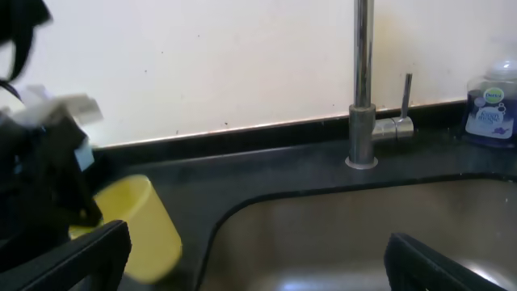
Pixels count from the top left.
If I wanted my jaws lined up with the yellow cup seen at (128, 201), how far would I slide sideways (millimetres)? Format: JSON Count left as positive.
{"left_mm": 142}
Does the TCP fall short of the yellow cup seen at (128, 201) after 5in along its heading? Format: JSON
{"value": true}
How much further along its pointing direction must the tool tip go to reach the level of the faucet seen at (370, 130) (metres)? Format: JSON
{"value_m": 0.273}
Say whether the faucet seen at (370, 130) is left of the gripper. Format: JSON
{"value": false}
